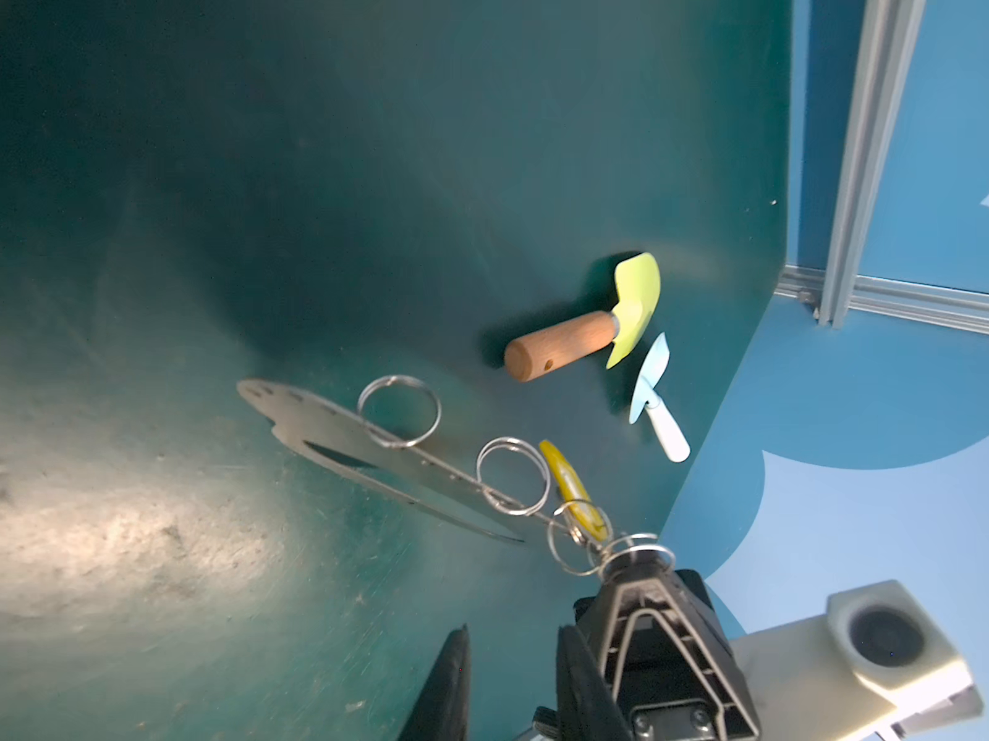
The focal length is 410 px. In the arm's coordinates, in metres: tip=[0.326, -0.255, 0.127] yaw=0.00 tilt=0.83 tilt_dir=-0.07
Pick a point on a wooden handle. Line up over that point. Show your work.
Wooden handle: at (548, 348)
Spot straight below the gripper: (290, 447)
Error right in the picture: about 0.128 m
Error up in the picture: about 0.006 m
Picture right, in the arm's axes = (cos(yaw), sin(yaw)) = (cos(0.00), sin(0.00)) = (1.000, 0.000)
Picture up, in the arm's axes = (-sin(yaw), cos(yaw)) = (0.000, 1.000)
Move = error right * picture right + error up * picture up = 0.128 * (1.000, 0.000) + 0.006 * (0.000, 1.000) = (0.128, 0.006) m
Target = tip + move = (0.326, -0.255) + (0.128, 0.006) = (0.454, -0.249) m
Length of the move = sqrt(0.128^2 + 0.006^2) = 0.128 m
Already lined up (within 0.02 m)? 0.128 >= 0.02, so no
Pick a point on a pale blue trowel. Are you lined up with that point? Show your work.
Pale blue trowel: at (664, 428)
Spot straight below the gripper: (290, 447)
Error right in the picture: about 0.324 m
Error up in the picture: about -0.131 m (as if seen from straight overhead; perspective puts the point's pixel above the landing spot)
Picture right, in the arm's axes = (cos(yaw), sin(yaw)) = (cos(0.00), sin(0.00)) = (1.000, 0.000)
Picture up, in the arm's axes = (-sin(yaw), cos(yaw)) = (0.000, 1.000)
Move = error right * picture right + error up * picture up = 0.324 * (1.000, 0.000) + (-0.131) * (0.000, 1.000) = (0.324, -0.131) m
Target = tip + move = (0.326, -0.255) + (0.324, -0.131) = (0.650, -0.386) m
Length of the move = sqrt(0.324^2 + (-0.131)^2) = 0.349 m
Lined up (within 0.02 m)? 0.349 >= 0.02, so no
